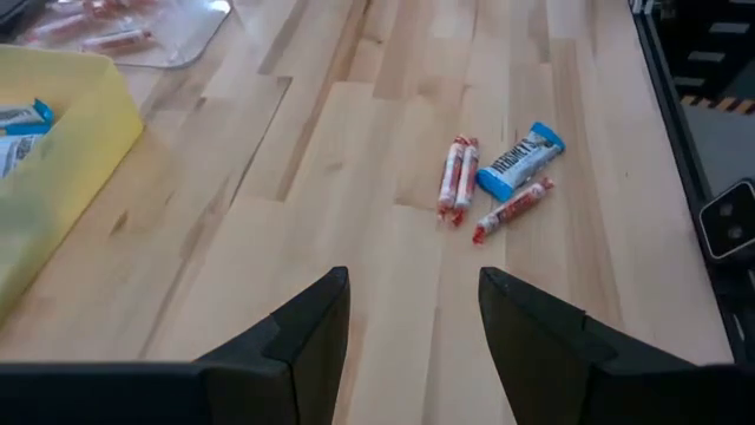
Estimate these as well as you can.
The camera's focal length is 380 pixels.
The left-right offset of the blue bar at (523, 162) with respect to the end effector is 10.5 cm right.
The blue bar at (523, 162) lies ahead of the gripper tips, along the gripper axis, by 21.0 cm.
